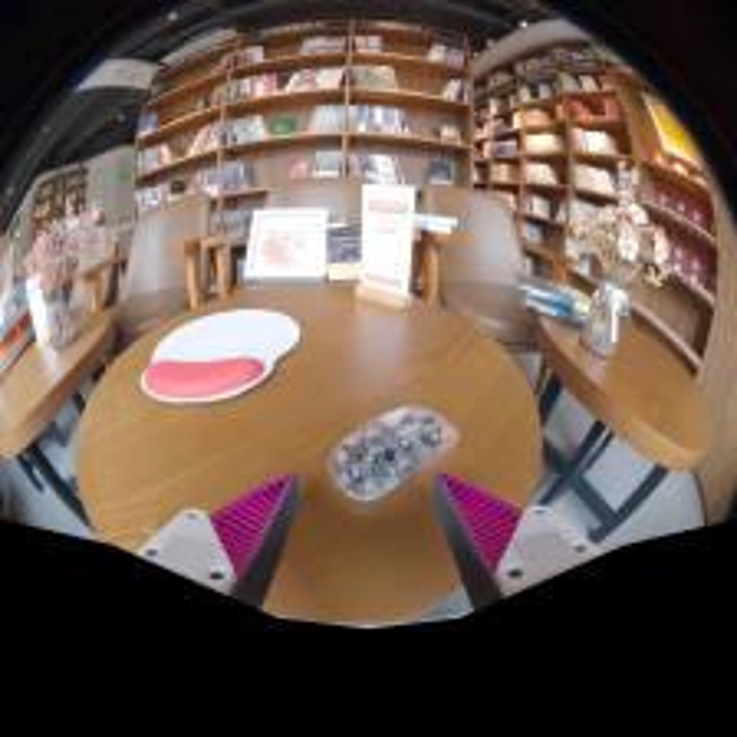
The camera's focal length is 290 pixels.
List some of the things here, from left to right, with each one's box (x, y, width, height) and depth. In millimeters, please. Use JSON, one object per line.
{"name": "brown leather chair", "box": [76, 191, 135, 161], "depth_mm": 967}
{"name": "white red mouse pad", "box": [141, 309, 158, 96], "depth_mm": 356}
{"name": "white framed picture", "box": [243, 207, 86, 73], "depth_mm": 963}
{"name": "brown leather chair", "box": [263, 178, 109, 46], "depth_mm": 1014}
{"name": "book", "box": [286, 158, 23, 20], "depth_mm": 1762}
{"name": "book", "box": [313, 151, 29, 27], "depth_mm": 1576}
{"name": "book", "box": [326, 224, 36, 56], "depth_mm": 978}
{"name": "white sign with wooden base", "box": [355, 184, 60, 125], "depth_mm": 451}
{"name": "brown leather chair", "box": [424, 184, 112, 168], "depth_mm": 1102}
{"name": "book", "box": [428, 161, 23, 23], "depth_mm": 1724}
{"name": "book", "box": [441, 122, 20, 23], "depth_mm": 1495}
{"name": "book", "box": [523, 296, 63, 30], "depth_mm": 550}

